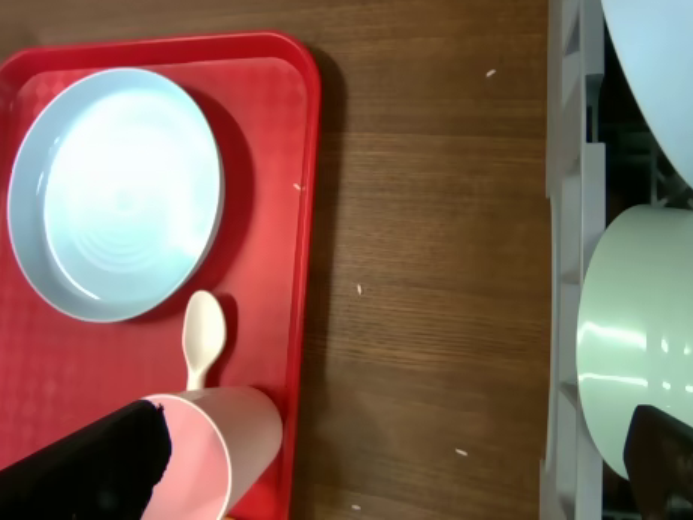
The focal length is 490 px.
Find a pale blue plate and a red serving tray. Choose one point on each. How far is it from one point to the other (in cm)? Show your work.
Pale blue plate: pixel (114, 209), depth ~ 36.8 cm
Red serving tray: pixel (47, 370), depth ~ 37.2 cm
Difference across the image ~ 13.6 cm
Depth difference = 37.2 - 36.8 = 0.4 cm
Distance = sqrt(difference across the image**2 + depth difference**2) = sqrt(13.6**2 + 0.4**2) = 13.6 cm
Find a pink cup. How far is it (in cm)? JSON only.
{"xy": [224, 423], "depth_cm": 25.2}
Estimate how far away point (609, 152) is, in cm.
27.1
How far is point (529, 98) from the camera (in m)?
0.304
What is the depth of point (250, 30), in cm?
33.8
